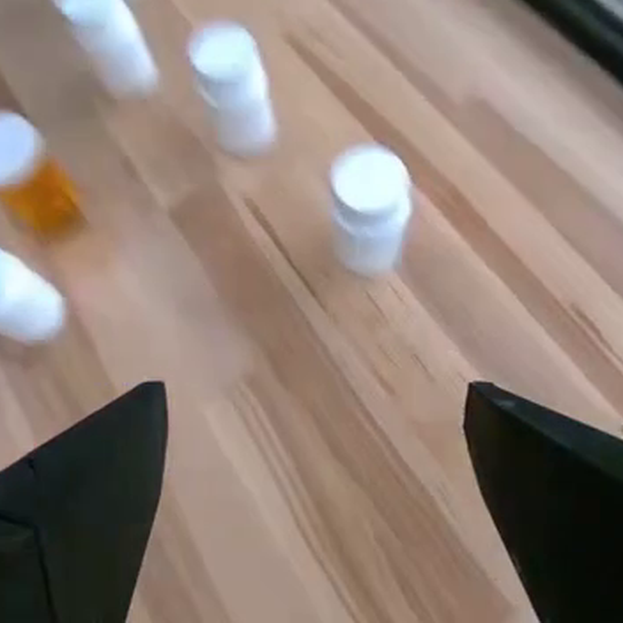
Operator: How far above or below the gripper's pointing line is the bottle at column 369, row 202 in the wrist camera image in mm?
Robot: 7 mm up
Operator: How far ahead of your fingertips is the bottle at column 369, row 202, counting only the way the gripper faces in mm?
Robot: approx. 171 mm
Operator: Is the gripper more to the left than the bottle at column 369, row 202 is? Write 1 for yes and 0 for no.
Robot: 1
